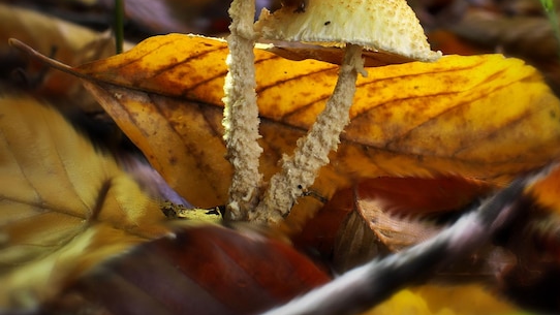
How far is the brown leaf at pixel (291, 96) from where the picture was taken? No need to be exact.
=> 22 cm
